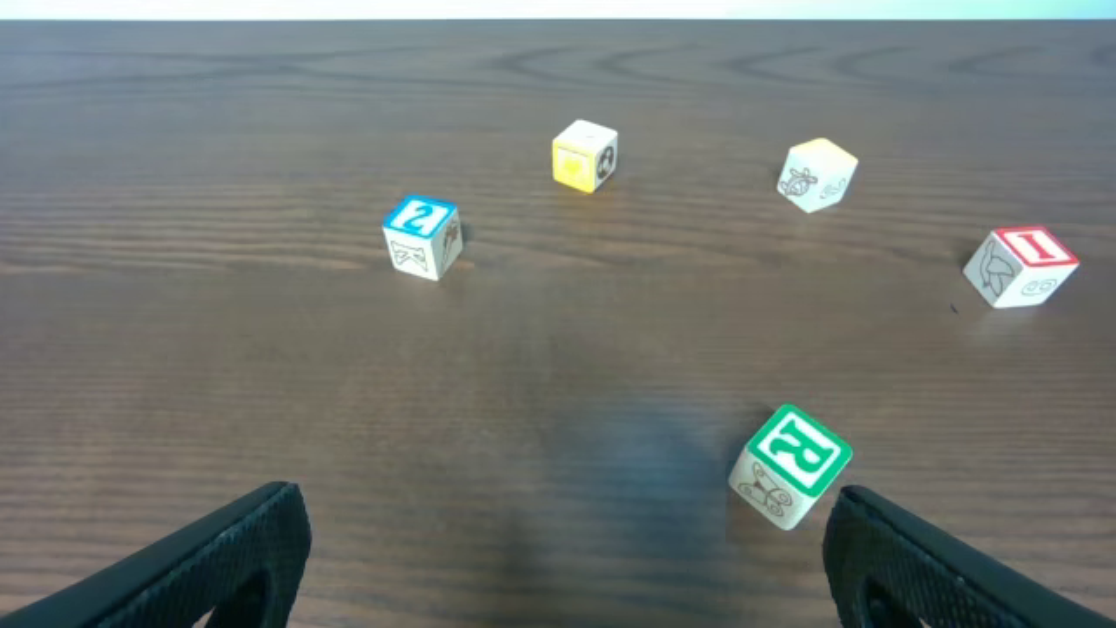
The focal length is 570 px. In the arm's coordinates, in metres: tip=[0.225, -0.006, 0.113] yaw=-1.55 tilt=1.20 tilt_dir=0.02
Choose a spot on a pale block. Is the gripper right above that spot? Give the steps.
Pale block: at (820, 166)
Going straight down, the gripper lands: below the picture
Gap right in the picture ≈ 0.152 m
Gap up in the picture ≈ 0.248 m
Picture right, in the arm's axes = (cos(yaw), sin(yaw)) = (cos(-1.55), sin(-1.55)) = (0.021, -1.000)
Picture up, in the arm's axes = (-sin(yaw), cos(yaw)) = (1.000, 0.021)
Move = gap right × picture right + gap up × picture up = 0.152 × (0.021, -1.000) + 0.248 × (1.000, 0.021) = (0.251, -0.147) m
New position = tip + move = (0.225, -0.006) + (0.251, -0.147) = (0.476, -0.153) m
Distance to move = √(0.251² + (-0.147)²) = 0.291 m
Lined up (within 0.02 m)? 0.291 ≥ 0.02, so no
